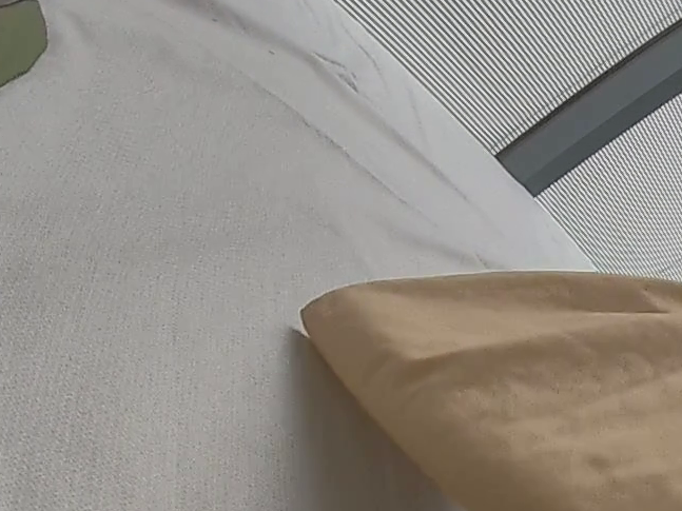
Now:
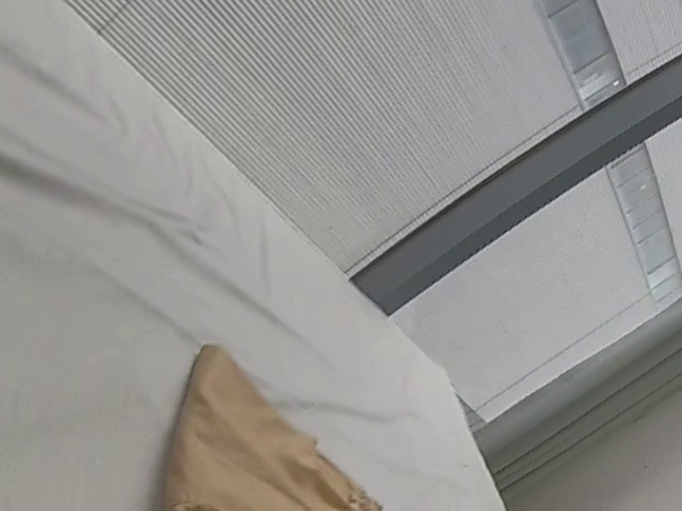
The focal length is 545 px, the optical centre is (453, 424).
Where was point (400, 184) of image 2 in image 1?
[541, 58]
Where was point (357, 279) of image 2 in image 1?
[498, 159]
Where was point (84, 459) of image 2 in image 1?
[271, 284]
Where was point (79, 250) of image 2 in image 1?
[237, 68]
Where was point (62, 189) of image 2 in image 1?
[210, 10]
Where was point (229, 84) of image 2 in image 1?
out of view
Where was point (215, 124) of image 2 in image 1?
out of view
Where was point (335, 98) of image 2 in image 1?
out of view
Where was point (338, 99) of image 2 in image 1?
out of view
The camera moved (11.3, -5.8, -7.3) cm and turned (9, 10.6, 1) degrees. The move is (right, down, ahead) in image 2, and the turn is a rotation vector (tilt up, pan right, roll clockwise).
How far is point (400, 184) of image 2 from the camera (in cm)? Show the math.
In image 1: (541, 58)
Lens distortion: too large to triangulate
Depth ≈ 137.8 cm
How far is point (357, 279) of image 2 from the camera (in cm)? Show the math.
In image 1: (498, 159)
Lens distortion: too large to triangulate
Depth ≈ 154.7 cm
